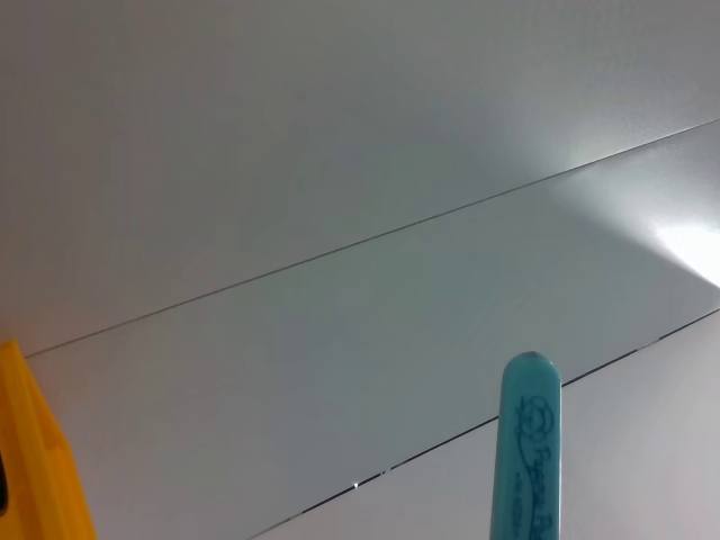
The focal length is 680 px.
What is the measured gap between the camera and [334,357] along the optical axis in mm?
648

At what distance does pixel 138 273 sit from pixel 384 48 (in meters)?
0.223

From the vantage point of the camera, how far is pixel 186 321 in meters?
0.522

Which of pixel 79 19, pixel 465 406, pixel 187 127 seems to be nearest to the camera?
pixel 79 19

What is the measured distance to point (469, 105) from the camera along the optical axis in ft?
1.698

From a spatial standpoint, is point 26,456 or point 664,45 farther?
point 664,45

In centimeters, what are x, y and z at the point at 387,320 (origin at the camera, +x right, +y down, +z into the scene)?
(3.3, 4.5, 65.1)

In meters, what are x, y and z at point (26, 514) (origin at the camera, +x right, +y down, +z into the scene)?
(-0.171, 0.127, 0.363)

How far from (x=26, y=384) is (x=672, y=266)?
75.5 centimetres

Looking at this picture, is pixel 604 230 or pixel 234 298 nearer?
pixel 234 298

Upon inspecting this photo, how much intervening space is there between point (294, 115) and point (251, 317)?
18.1cm

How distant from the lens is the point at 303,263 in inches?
21.39

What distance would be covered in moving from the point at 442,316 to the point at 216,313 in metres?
0.255

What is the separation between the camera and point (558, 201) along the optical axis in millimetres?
659

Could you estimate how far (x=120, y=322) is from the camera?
0.493 m

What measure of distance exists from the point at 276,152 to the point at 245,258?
91 mm

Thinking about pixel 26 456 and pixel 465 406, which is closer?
pixel 26 456

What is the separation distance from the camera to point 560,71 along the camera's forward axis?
0.543 m

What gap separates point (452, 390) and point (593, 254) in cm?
22.2

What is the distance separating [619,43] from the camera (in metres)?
0.554

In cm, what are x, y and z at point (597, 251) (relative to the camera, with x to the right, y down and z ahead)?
(26.9, -2.4, 75.6)

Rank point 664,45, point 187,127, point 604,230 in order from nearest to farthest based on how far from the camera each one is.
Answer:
point 187,127 → point 664,45 → point 604,230

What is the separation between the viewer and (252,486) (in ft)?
2.386
